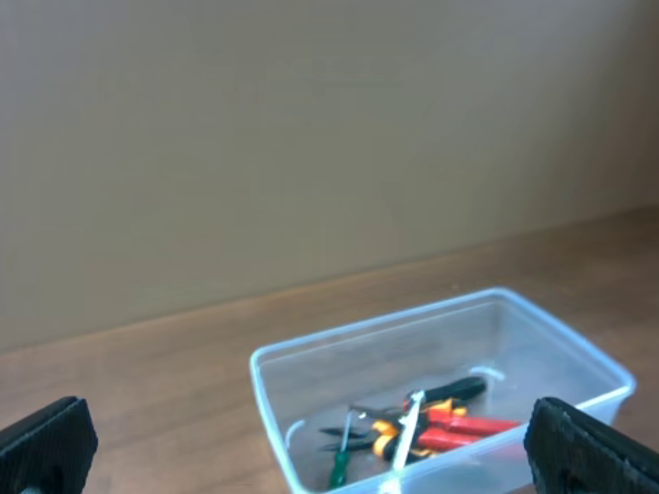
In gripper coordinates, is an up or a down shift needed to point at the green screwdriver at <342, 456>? Down
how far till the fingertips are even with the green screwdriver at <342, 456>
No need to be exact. 24 centimeters
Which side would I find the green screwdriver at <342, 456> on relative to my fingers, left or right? Right
